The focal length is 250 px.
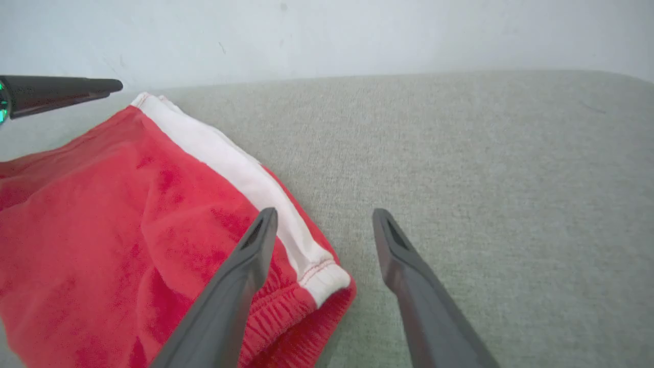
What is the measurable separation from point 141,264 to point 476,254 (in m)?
0.19

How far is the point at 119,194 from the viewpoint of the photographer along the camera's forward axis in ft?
0.60

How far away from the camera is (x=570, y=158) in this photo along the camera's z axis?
0.17 meters

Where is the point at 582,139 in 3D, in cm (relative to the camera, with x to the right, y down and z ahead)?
(19.2, -3.2, 18.0)

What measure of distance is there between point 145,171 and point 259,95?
14.1cm

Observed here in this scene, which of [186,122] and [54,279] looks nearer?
[54,279]

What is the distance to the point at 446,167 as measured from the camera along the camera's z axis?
6.83 inches

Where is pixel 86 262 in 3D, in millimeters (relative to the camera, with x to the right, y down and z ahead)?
(-149, 50, 150)

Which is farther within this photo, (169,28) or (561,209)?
(169,28)

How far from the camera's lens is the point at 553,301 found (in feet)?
0.38

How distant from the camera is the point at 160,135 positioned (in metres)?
0.22

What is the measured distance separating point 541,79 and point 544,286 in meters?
0.22

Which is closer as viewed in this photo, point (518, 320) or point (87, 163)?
point (518, 320)

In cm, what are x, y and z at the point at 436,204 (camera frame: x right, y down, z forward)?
(6.9, 1.3, 15.5)

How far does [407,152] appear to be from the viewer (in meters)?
0.19

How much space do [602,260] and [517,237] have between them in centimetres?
4.1

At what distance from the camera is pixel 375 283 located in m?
0.13

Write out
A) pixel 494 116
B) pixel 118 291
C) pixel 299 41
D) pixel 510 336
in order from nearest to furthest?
pixel 510 336, pixel 118 291, pixel 494 116, pixel 299 41

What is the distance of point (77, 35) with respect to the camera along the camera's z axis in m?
0.44

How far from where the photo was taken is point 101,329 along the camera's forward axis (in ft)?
0.41

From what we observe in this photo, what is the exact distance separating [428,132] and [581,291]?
0.434ft

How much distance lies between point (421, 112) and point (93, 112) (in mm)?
396

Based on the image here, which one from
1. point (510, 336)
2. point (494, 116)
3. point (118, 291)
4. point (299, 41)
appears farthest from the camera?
point (299, 41)
